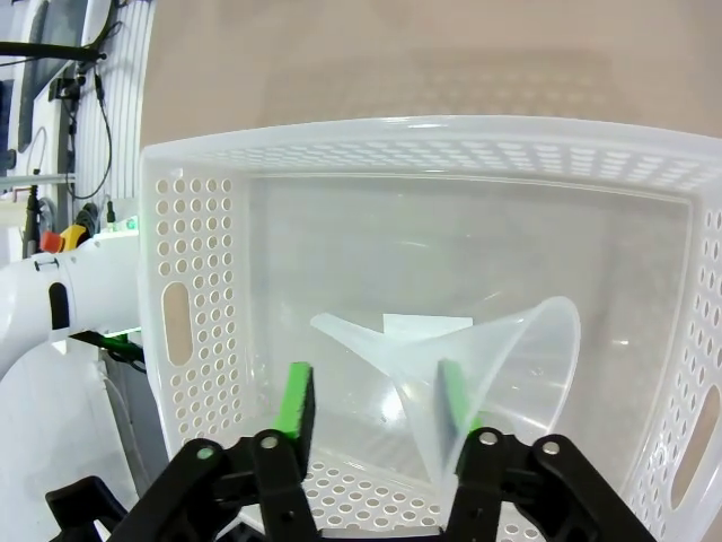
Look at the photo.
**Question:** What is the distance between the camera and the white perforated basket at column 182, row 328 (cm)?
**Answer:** 23 cm.

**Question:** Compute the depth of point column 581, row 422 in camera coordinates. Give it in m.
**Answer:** 0.18 m.

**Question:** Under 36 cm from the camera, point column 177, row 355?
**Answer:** Yes.

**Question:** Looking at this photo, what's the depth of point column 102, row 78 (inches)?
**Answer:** 24 in.

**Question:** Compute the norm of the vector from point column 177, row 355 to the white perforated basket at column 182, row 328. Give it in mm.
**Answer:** 17 mm.

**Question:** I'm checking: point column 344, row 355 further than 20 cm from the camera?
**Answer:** Yes.

